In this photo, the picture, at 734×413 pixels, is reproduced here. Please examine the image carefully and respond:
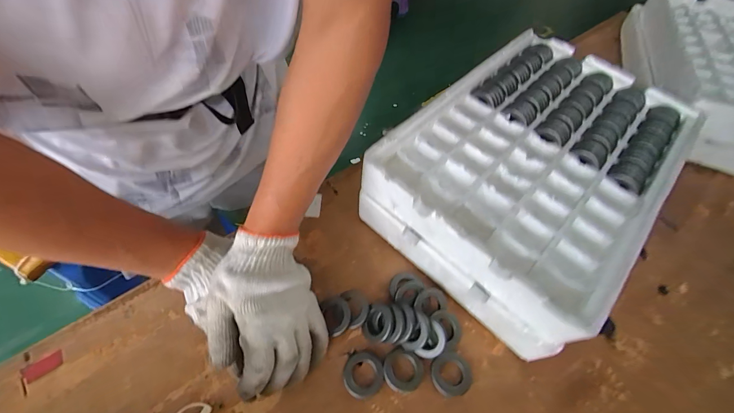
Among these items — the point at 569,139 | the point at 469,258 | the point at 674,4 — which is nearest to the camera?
the point at 469,258

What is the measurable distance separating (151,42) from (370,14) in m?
0.168

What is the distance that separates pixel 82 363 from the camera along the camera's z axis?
34.4 cm

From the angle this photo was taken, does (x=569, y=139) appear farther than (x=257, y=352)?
Yes

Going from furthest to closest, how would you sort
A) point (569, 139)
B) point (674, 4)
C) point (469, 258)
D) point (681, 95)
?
point (674, 4)
point (681, 95)
point (569, 139)
point (469, 258)

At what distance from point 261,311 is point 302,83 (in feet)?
0.684

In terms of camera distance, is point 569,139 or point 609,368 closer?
point 609,368

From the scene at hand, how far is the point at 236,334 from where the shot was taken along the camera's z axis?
30.2 cm

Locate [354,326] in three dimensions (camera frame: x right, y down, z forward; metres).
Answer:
(-0.015, 0.143, 0.375)

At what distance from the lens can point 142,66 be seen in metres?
0.252

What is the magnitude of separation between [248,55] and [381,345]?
1.149 ft

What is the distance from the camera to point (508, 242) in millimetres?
350

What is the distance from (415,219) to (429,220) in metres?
0.023

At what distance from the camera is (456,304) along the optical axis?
0.406 metres

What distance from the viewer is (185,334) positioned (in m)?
0.369

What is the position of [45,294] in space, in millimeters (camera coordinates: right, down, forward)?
(-1163, 320, 1137)

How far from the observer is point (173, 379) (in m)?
0.344

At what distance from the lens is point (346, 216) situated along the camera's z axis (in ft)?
1.551

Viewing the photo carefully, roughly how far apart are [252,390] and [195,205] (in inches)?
11.03

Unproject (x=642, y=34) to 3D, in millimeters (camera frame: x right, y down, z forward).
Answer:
(630, -393, 729)

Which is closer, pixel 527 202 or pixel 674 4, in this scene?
pixel 527 202

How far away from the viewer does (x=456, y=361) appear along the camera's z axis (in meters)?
0.362

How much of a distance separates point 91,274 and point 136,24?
58.8 cm
